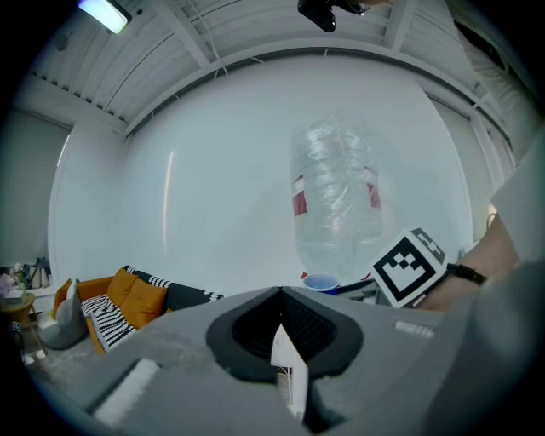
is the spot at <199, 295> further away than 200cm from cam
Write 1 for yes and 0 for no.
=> 0
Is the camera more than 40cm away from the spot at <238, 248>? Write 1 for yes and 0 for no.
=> 1
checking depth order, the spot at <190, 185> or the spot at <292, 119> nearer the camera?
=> The spot at <292, 119>.
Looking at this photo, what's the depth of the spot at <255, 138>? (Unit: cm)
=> 75.4cm.
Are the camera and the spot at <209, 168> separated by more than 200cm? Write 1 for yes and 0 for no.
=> 0
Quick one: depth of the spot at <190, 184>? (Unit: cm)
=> 82.9cm.
